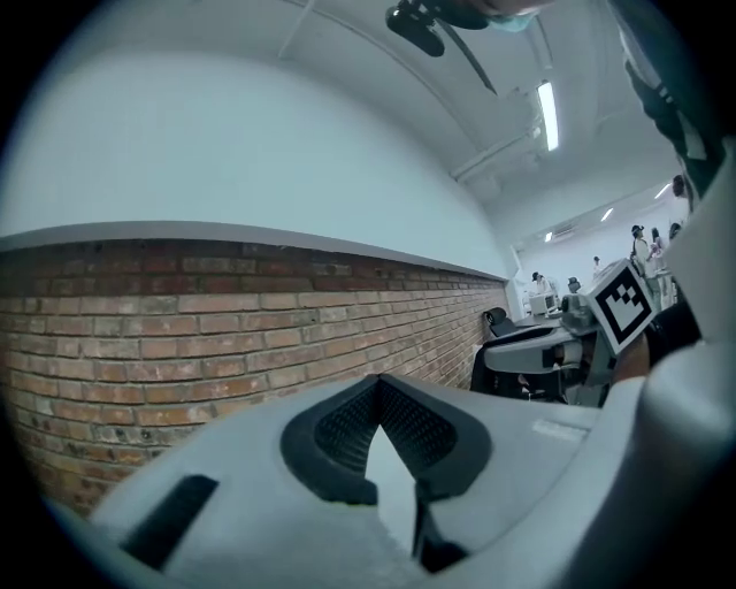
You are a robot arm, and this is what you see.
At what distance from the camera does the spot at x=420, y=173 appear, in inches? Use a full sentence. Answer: Looking through the camera, the spot at x=420, y=173 is about 46.6 in away.
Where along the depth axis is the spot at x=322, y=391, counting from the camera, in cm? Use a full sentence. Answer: The spot at x=322, y=391 has a depth from the camera of 8.6 cm.
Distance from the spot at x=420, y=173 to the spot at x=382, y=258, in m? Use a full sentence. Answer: The straight-line distance between the spot at x=382, y=258 and the spot at x=420, y=173 is 0.947 m.
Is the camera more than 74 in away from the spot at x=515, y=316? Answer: Yes.
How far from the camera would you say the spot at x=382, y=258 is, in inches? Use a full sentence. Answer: The spot at x=382, y=258 appears at a camera distance of 30.6 in.
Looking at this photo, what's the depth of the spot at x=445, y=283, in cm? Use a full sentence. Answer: The estimated depth of the spot at x=445, y=283 from the camera is 121.1 cm.
